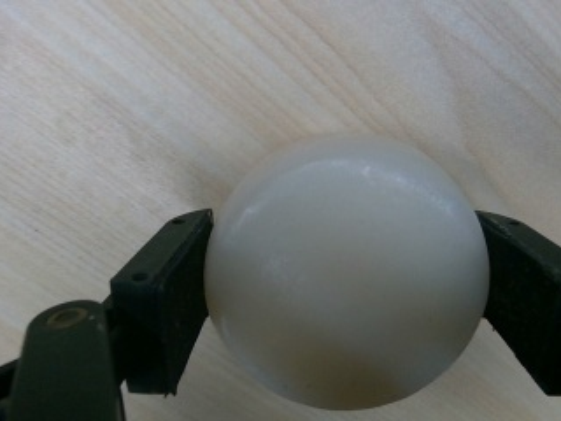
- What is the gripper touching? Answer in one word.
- Ball
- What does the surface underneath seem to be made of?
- It seems to be made of light wood or a wood-look material.
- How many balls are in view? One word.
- One
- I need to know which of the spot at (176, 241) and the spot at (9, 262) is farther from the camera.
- the spot at (9, 262)
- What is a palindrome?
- A palindrome is a word or phrase that reads the same forwards and backwards.
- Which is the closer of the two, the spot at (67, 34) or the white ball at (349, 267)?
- the white ball at (349, 267)
